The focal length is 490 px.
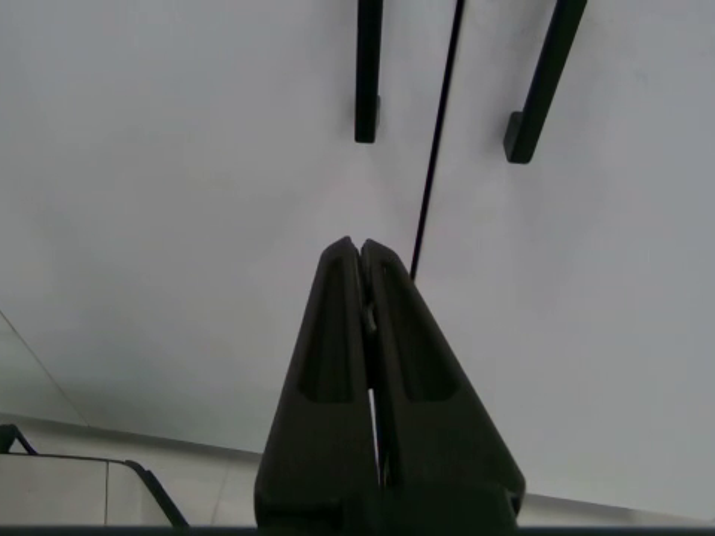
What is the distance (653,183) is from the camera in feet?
0.80

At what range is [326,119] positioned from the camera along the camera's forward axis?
0.24 metres

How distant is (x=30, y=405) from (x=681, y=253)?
70.8cm

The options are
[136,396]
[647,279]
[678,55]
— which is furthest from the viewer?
[136,396]

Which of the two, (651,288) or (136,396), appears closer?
(651,288)

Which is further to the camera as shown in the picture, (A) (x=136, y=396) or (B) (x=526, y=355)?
(A) (x=136, y=396)

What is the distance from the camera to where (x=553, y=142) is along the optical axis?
0.23 m

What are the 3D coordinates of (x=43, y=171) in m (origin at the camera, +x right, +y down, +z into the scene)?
(-0.194, -0.060, 0.284)

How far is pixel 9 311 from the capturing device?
41.9 cm

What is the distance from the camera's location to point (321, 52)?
8.32 inches

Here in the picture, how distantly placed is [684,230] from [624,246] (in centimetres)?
2.9

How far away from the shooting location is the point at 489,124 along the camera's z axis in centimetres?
23.0

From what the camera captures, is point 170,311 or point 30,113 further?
point 170,311

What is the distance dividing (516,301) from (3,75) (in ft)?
1.06

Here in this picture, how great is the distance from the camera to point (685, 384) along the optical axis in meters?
0.37

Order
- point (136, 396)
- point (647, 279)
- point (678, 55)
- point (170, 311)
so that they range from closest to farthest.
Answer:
1. point (678, 55)
2. point (647, 279)
3. point (170, 311)
4. point (136, 396)

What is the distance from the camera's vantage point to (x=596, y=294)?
307 millimetres

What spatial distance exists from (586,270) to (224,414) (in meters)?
0.40

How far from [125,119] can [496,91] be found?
0.19 m

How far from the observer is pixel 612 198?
0.833 feet

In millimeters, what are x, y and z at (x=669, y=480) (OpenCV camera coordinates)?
(309, 210, 489)

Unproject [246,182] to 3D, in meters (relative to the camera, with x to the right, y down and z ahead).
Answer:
(-0.063, -0.049, 0.271)

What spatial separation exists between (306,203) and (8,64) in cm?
16.8
